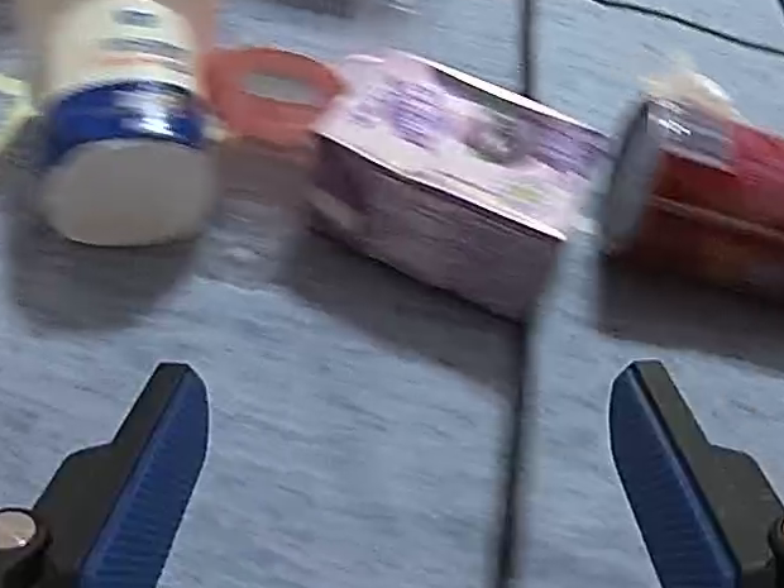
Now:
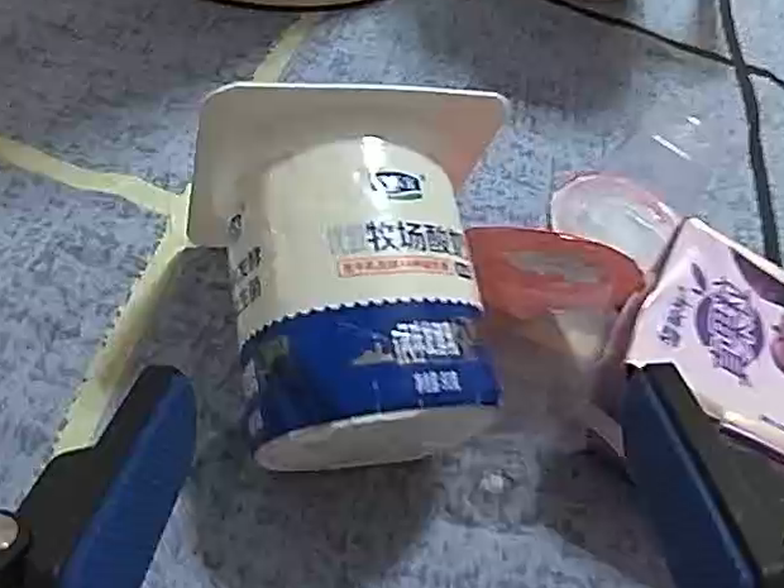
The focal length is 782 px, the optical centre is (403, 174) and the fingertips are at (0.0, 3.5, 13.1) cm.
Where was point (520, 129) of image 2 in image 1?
[301, 28]
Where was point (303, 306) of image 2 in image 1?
[64, 95]
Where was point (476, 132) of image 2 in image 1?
out of view
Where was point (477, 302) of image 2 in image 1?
[189, 89]
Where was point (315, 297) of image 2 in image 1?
[70, 88]
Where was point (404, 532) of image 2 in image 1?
[166, 284]
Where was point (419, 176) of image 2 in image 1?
[151, 14]
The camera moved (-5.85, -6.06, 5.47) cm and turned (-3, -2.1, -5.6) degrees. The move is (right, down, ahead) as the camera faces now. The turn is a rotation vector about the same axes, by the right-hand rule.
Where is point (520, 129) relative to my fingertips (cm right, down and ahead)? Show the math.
Match in image 1: (301, 28)
Lens distortion: small
With the camera's turn undone = (301, 28) rotated by (3, 2.1, 5.6) degrees = (346, -22)
Shift in x = 346 - 520 = -174 px
Pixels from centre = 346 - 403 = -57 px
Depth = (focal length · move right - pixels from centre · move ahead) / shift = (782 · (-5.85) - (-57) · 5.47) / (-174) = (-4574.7 - (-311.79)) / (-174) = -4262.91 / (-174) = 24.5 cm
Right of the camera = (x - centre x) · depth / focal length = (520 - 403) · 24.5 / 782 = 3.7 cm
Down from the camera = (y - centre y) · depth / focal length = (129 - 174) · 24.5 / 782 = -1.4 cm
From the fingertips = (right, down, depth) - fingertips = (3.7, -1.4, 24.5) - (0.0, 3.5, 13.1) = (3.7, -4.9, 11.4) cm
Would the fingertips close on that exact spot? no
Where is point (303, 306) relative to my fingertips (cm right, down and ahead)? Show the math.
Match in image 1: (64, 95)
Lens distortion: large, but it has little effect on this depth
With the camera's turn undone = (64, 95) rotated by (3, 2.1, 5.6) degrees = (106, 24)
Shift in y = 24 - 306 = -282 px
Pixels from centre = 24 - 174 = -150 px
Depth = (focal length · move down - pixels from centre · move ahead) / shift = (782 · (-6.06) - (-150) · 5.47) / (-282) = (-4738.92 - (-820.5)) / (-282) = -3918.42 / (-282) = 13.9 cm
Right of the camera = (x - centre x) · depth / focal length = (303 - 403) · 13.9 / 782 = -1.8 cm
Down from the camera = (y - centre y) · depth / focal length = (306 - 174) · 13.9 / 782 = 2.3 cm
From the fingertips = (right, down, depth) - fingertips = (-1.8, 2.3, 13.9) - (0.0, 3.5, 13.1) = (-1.8, -1.2, 0.8) cm
Would the fingertips close on that exact spot? maybe
